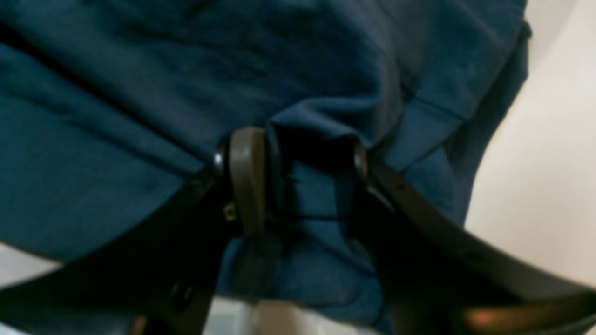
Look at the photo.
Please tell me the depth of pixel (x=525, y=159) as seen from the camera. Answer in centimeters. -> Roughly 12.9 cm.
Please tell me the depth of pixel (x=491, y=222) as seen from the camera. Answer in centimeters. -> Roughly 12.5 cm.
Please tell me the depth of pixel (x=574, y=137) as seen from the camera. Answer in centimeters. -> Roughly 13.3 cm.
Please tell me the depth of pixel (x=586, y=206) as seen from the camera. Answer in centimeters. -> Roughly 13.5 cm.
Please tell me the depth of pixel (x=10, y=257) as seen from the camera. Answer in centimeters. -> Roughly 9.6 cm.
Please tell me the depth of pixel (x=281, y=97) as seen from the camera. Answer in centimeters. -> Roughly 10.9 cm.
